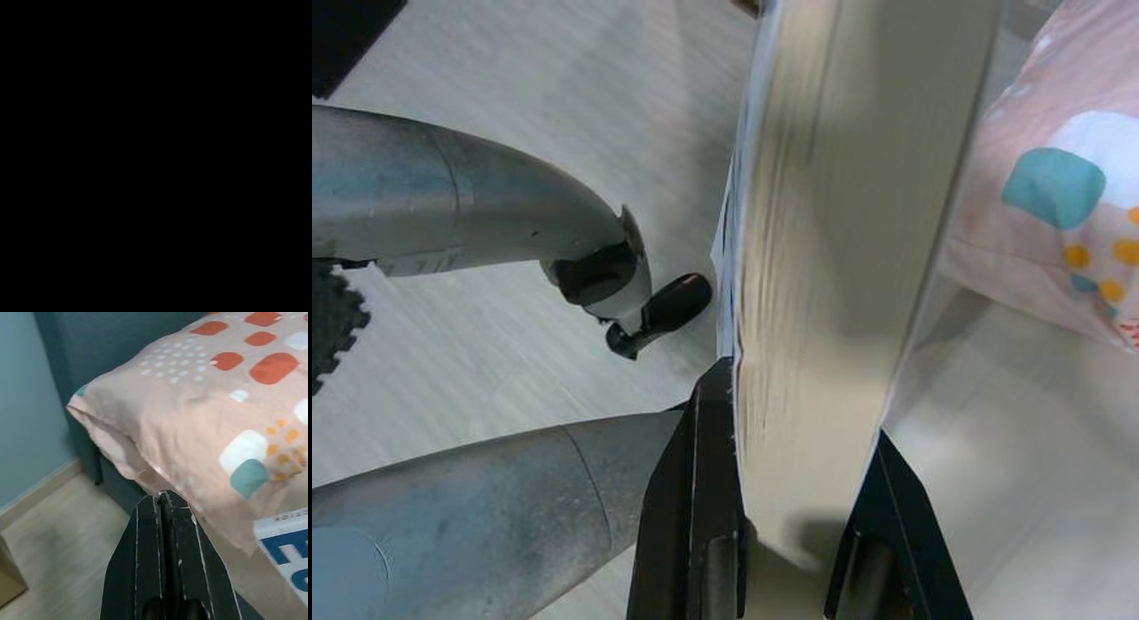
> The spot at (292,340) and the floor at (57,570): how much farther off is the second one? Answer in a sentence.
Seen from the camera, the floor at (57,570) lies further off than the spot at (292,340) by about 312 millimeters.
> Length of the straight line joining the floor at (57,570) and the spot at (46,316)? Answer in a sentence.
From the floor at (57,570) to the spot at (46,316) it is 618 millimeters.
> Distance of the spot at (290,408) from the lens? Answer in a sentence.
The range from the camera to the spot at (290,408) is 439 millimeters.
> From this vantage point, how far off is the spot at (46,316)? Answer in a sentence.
In camera coordinates, the spot at (46,316) has a depth of 531 millimeters.
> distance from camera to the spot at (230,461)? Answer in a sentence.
The spot at (230,461) is at a depth of 406 millimeters.
